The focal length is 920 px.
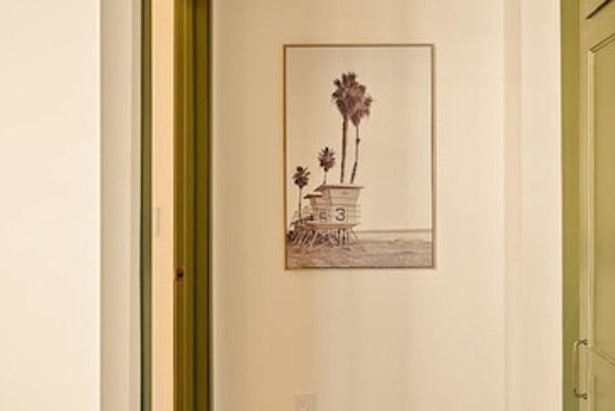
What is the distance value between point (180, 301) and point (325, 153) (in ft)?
2.78

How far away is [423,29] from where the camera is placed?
151 inches

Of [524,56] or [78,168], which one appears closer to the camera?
[78,168]

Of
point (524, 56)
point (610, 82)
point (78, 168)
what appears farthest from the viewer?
point (524, 56)

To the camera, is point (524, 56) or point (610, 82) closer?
point (610, 82)

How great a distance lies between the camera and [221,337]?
386 cm

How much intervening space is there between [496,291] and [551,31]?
1.09 metres

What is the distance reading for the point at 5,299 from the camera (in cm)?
153

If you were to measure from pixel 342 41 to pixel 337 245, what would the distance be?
33.6 inches

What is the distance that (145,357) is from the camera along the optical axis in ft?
8.33

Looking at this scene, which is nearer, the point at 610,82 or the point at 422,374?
the point at 610,82

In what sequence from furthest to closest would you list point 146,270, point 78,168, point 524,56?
point 524,56 → point 146,270 → point 78,168

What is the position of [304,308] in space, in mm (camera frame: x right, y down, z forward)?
(-10, 432, 3844)

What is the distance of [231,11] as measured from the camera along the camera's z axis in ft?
12.6

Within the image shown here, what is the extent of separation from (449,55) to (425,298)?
102 cm

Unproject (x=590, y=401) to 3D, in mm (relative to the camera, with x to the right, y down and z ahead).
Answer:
(672, 467, 2141)

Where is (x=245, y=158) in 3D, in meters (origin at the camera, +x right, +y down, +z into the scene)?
(-0.26, -0.20, 3.86)

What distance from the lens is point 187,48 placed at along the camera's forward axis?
12.1ft

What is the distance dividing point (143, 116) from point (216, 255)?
1337 millimetres

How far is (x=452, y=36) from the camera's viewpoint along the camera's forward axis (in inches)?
150

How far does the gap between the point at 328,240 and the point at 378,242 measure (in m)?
0.21

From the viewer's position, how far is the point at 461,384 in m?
3.81

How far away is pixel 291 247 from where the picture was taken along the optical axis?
151 inches
